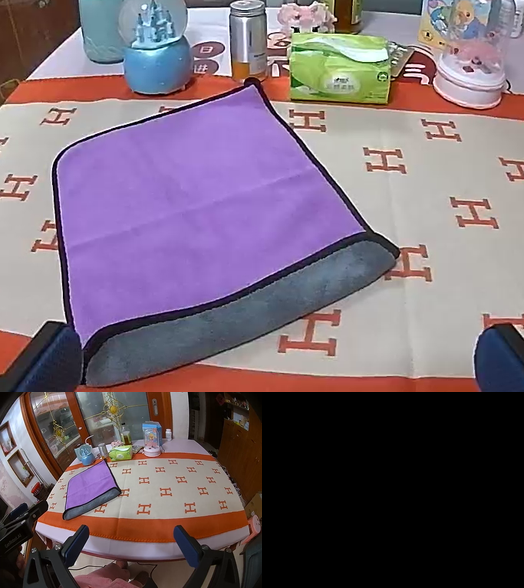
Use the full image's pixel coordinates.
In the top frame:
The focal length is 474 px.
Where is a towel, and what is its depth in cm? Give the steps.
Location: (200, 211)
Edges: (61, 277), (335, 182)
Apparent size = √((335 - 61)² + (277 - 182)²) = 290 px
Physical size ≈ 29.5 cm
Depth = focal length × physical size / apparent size = 474 × 29.5 / 290 = 48.2 cm
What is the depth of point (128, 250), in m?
0.436
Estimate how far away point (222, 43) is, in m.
0.778
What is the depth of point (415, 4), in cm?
92.7
